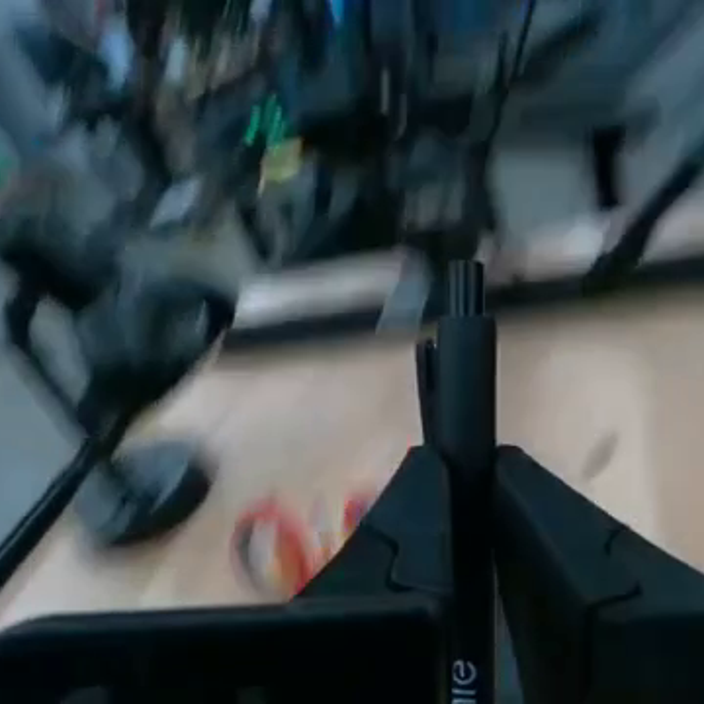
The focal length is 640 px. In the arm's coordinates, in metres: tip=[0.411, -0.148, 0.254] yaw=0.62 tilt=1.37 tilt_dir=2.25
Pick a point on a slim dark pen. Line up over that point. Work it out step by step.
Slim dark pen: at (462, 450)
Spot straight below the gripper: (470, 469)
Offset right in the image ≈ 0.000 m
Offset up in the image ≈ -0.006 m (as if seen from straight overhead; perspective puts the point's pixel above the landing spot)
Image right, in the arm's axes = (cos(yaw), sin(yaw)) = (cos(0.62), sin(0.62)) = (0.814, 0.581)
Image up, in the arm's axes = (-sin(yaw), cos(yaw)) = (-0.581, 0.814)
Move = offset right * image right + offset up * image up = 0.000 * (0.814, 0.581) + (-0.006) * (-0.581, 0.814) = (0.003, -0.005) m
New position = tip + move = (0.411, -0.148) + (0.003, -0.005) = (0.414, -0.153) m
Distance to move = sqrt(0.003^2 + (-0.005)^2) = 0.006 m
Already lined up (within 0.02 m)? 0.006 < 0.02, so yes
